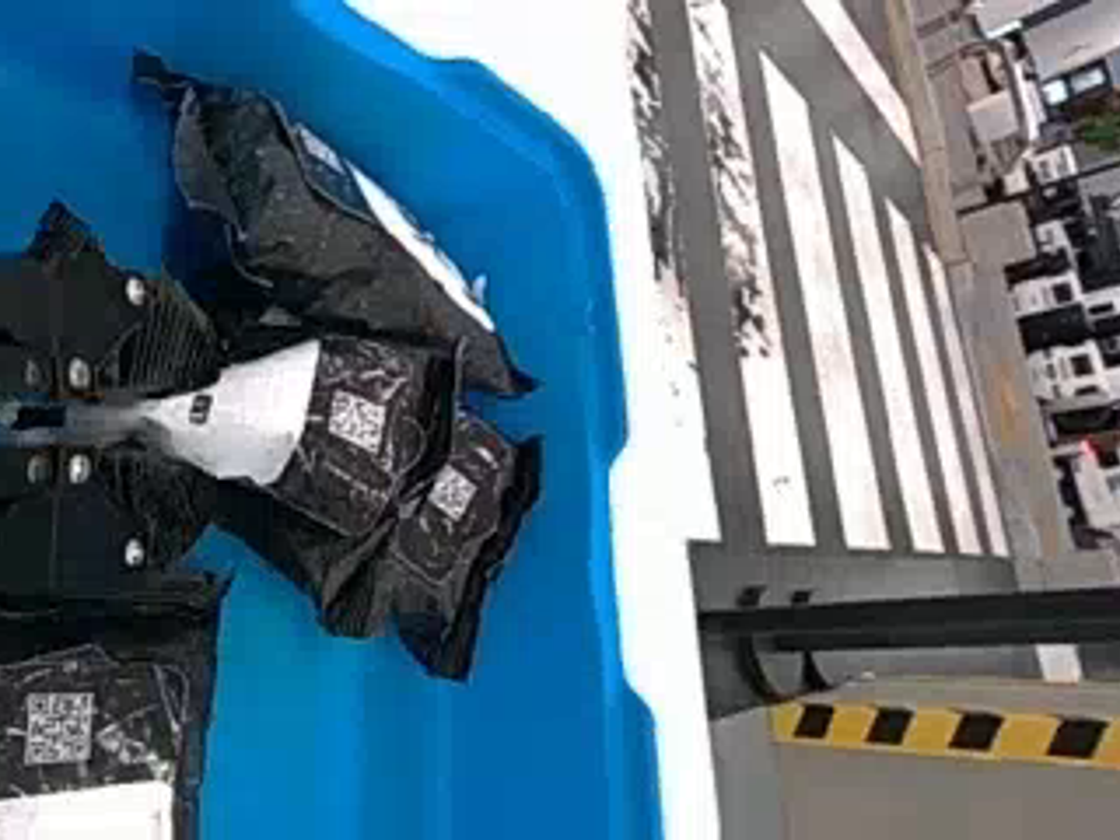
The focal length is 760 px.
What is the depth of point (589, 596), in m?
0.251
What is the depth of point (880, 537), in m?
3.154
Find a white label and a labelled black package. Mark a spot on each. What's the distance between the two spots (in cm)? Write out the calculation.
White label: at (61, 712), depth ≈ 15.6 cm
Labelled black package: at (337, 260), depth ≈ 20.9 cm
Gap in the image plane ≈ 11.5 cm
Depth gap = 20.9 − 15.6 = 5.3 cm
Straight-line distance = √(gap in the image plane² + depth gap²) = √(11.5² + 5.3²) = 12.7 cm
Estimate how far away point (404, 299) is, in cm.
21.8
